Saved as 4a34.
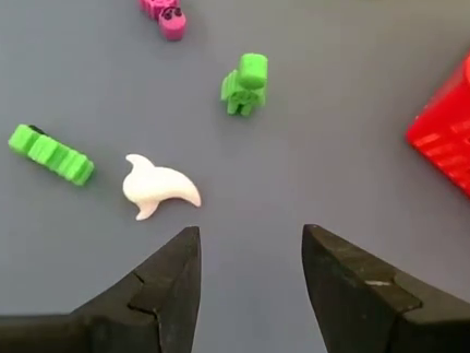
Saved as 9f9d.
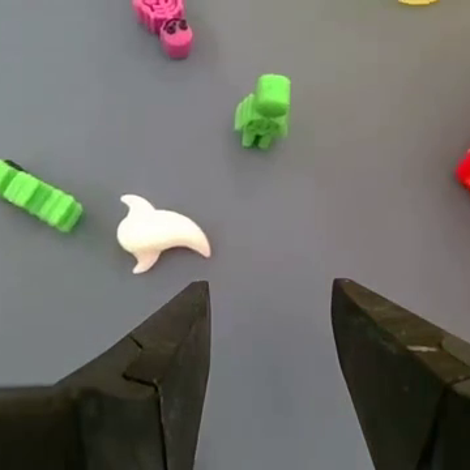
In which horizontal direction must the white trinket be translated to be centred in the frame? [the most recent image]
right

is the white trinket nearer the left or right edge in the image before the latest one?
left

